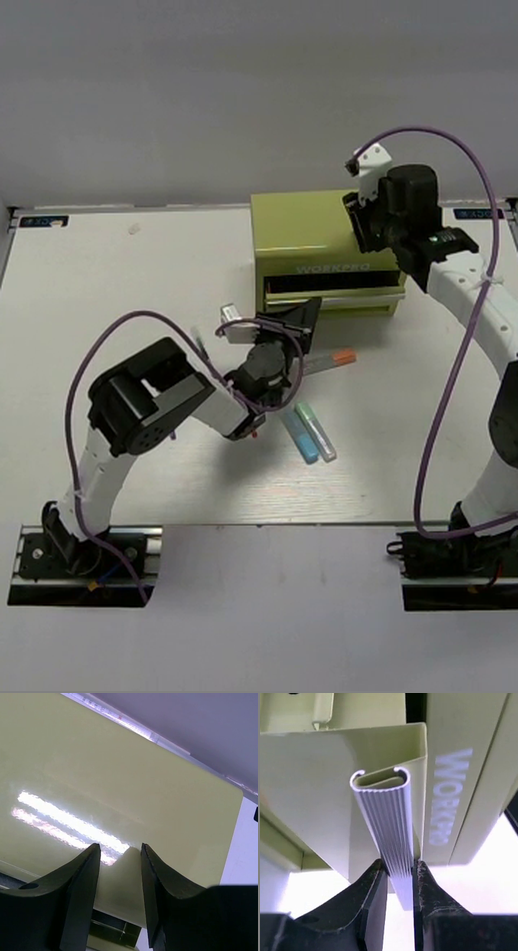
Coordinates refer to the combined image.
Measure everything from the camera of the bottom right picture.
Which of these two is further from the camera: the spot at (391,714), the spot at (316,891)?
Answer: the spot at (316,891)
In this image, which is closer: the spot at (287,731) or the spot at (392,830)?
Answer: the spot at (287,731)
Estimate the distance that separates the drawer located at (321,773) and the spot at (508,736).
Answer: 3.3 inches
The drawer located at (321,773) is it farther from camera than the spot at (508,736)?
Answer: no
